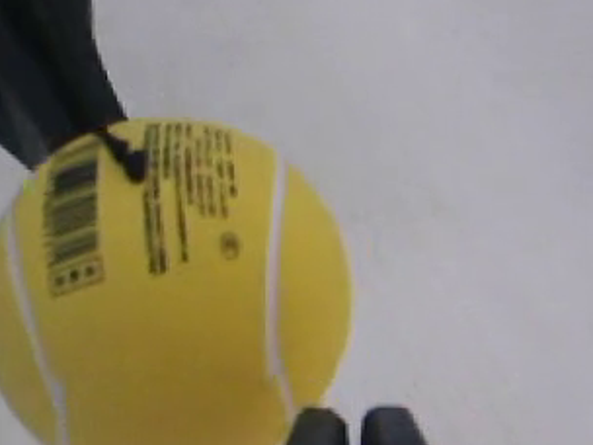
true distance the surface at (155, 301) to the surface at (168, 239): 0.8 cm
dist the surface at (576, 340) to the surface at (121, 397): 20.6 cm
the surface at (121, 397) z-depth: 12.6 cm
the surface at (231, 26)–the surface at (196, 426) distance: 40.1 cm
